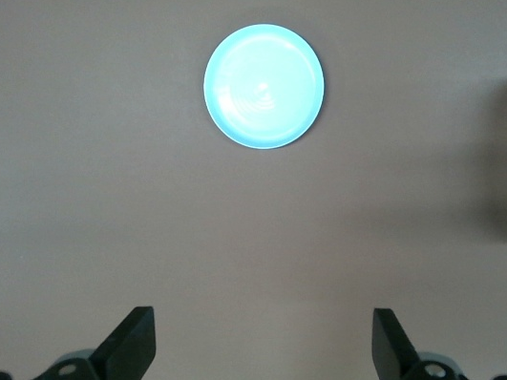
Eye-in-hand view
**Question:** Before I do anything, I need to know how wide the light blue plate is. Roughly is fine.
**Answer:** 0.18 metres.

**Question:** For this image, determine the depth of the light blue plate. Roughly is fine.
**Answer:** 0.58 metres.

